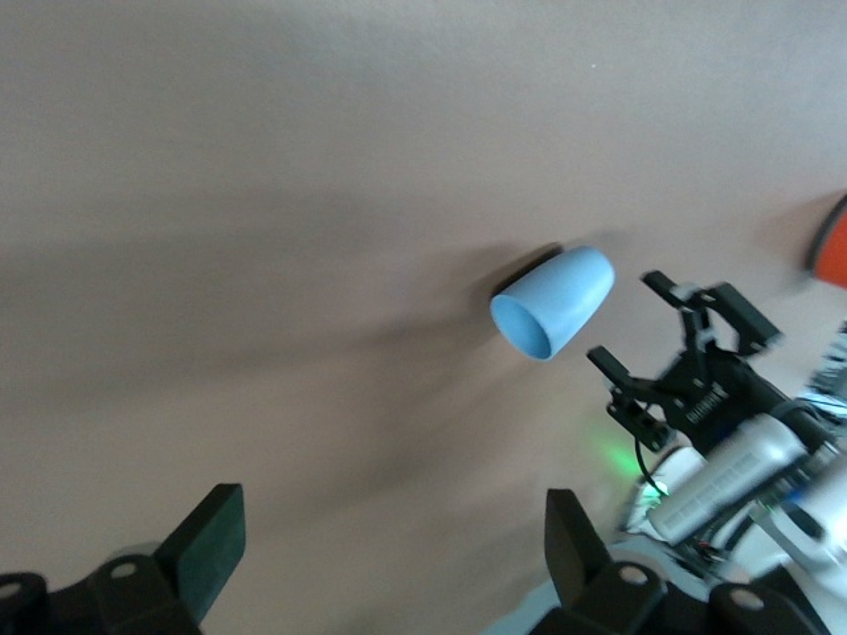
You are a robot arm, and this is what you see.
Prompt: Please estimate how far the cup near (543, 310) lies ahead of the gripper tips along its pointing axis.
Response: 11.7 in

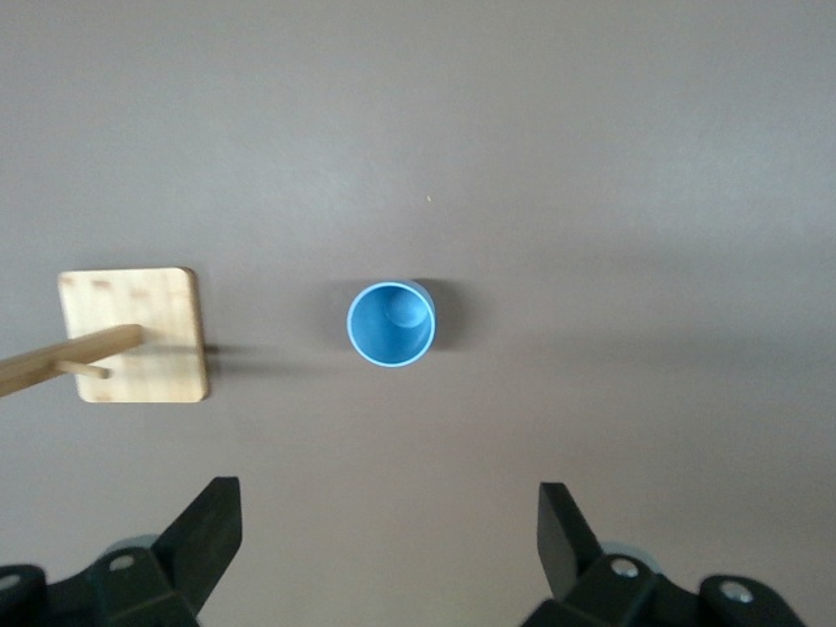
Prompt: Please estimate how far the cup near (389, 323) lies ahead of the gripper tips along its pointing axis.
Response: 15.4 in

